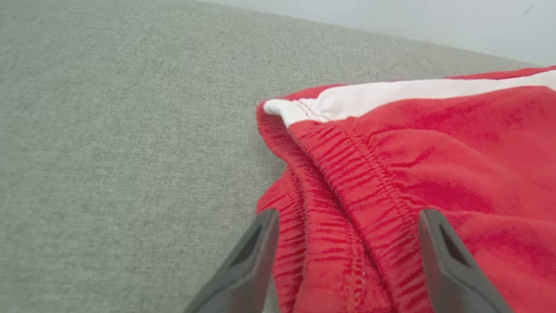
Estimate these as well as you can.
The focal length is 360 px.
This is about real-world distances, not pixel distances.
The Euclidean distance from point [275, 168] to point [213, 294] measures 8.2 cm.
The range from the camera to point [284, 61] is 21.8 cm.
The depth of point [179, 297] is 11.5 cm.
